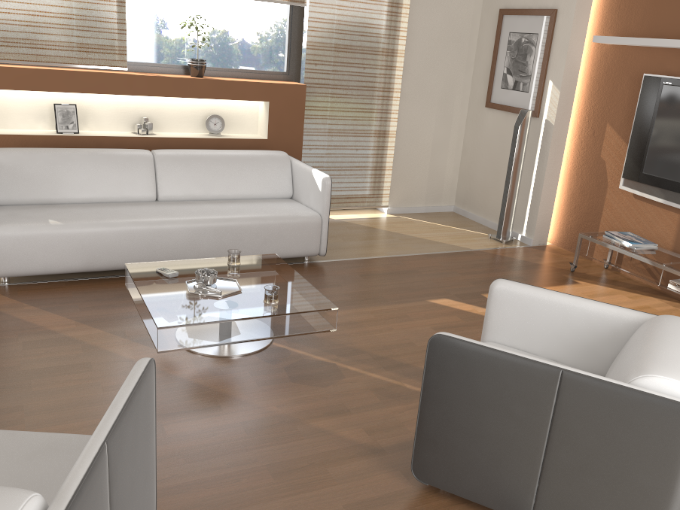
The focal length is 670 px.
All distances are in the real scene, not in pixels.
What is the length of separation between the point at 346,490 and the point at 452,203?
4.82 metres

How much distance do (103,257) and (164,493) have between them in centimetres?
221

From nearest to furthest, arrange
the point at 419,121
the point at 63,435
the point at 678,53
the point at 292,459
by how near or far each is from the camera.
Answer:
1. the point at 63,435
2. the point at 292,459
3. the point at 678,53
4. the point at 419,121

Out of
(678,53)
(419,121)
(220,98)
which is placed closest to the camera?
(678,53)

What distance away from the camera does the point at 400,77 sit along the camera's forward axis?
6.20m

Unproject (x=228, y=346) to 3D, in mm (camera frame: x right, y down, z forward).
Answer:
(-587, 483, 3530)

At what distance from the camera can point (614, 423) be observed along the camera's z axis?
206 cm

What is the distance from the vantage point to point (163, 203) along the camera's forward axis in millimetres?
4820

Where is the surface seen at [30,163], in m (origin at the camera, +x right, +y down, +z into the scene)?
(-2.05, -0.61, 4.49)

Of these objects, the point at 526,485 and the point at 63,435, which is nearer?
the point at 63,435

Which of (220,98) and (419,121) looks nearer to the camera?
(220,98)

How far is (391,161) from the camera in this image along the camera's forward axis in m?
6.44

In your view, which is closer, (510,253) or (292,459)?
(292,459)

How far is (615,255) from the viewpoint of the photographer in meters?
5.20

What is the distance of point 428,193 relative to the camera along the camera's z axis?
6775 mm

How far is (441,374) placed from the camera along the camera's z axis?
233 centimetres

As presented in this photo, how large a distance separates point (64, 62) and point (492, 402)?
13.7 feet

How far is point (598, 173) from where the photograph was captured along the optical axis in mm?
5533

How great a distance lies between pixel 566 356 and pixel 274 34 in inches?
163

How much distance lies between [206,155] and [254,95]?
85cm

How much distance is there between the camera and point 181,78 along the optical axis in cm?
529

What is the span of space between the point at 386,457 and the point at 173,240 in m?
2.33

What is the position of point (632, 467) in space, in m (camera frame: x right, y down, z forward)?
(0.92, 0.67, 2.07)
